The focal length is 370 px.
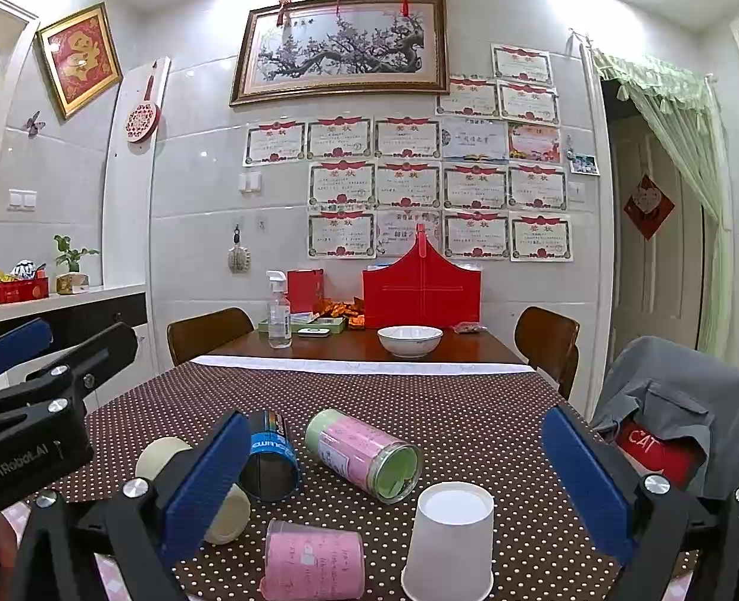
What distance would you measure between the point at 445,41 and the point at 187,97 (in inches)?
50.17

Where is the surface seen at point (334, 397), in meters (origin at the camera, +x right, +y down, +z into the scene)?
(-0.065, 0.176, 0.654)

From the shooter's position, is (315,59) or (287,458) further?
(315,59)

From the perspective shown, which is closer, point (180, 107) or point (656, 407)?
point (656, 407)

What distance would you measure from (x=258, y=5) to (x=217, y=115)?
2.220 feet

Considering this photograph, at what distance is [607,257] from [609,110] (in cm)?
135.1

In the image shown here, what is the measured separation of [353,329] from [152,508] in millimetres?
1220

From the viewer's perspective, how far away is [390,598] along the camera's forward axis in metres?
0.212

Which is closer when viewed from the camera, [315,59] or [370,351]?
[370,351]

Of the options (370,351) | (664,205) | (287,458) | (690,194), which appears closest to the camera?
(287,458)

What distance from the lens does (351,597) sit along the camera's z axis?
7.95 inches

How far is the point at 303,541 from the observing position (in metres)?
0.216

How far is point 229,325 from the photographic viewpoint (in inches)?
47.92

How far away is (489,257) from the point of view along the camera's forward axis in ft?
4.708

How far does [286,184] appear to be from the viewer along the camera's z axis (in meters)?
1.491

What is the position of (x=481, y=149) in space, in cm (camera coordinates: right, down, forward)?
(45.6, -63.2, 139.1)

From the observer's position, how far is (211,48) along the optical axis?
1455mm

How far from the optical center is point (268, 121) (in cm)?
147.0

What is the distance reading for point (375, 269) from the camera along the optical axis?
4.220 ft

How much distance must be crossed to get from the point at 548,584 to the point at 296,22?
2.032 metres

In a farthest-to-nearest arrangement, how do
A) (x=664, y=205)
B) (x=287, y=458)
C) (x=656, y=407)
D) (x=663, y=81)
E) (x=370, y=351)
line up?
(x=664, y=205), (x=663, y=81), (x=370, y=351), (x=656, y=407), (x=287, y=458)

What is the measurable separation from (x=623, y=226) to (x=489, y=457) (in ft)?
7.800

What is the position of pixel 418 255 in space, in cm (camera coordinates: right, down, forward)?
(16.9, -15.4, 125.2)
